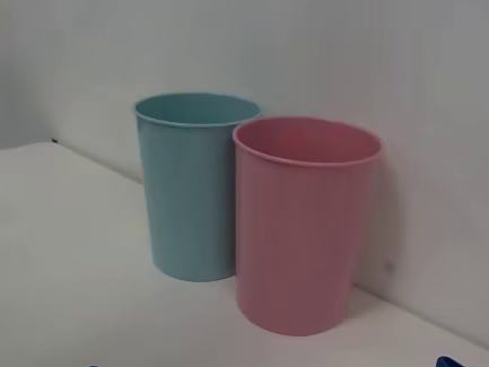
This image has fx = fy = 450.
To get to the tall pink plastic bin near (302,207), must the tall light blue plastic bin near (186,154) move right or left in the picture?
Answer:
right
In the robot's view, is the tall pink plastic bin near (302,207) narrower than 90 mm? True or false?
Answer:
false
